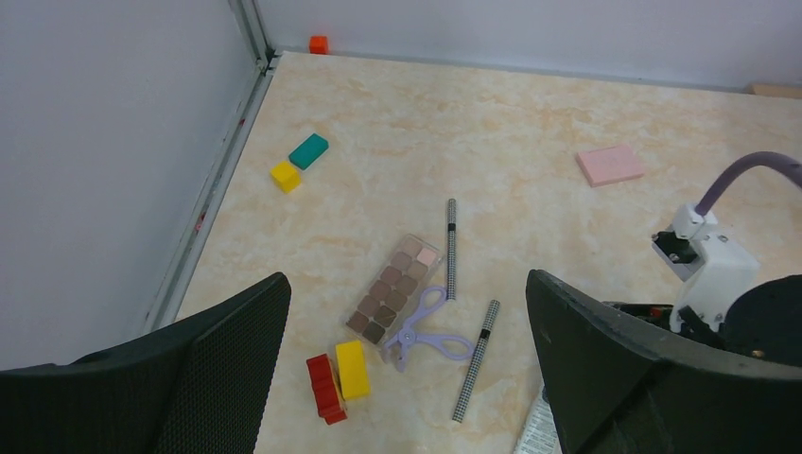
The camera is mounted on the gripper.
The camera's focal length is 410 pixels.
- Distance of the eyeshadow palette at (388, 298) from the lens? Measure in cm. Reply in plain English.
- Estimated at 44.2 cm.
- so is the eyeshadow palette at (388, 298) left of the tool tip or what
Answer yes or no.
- Yes.
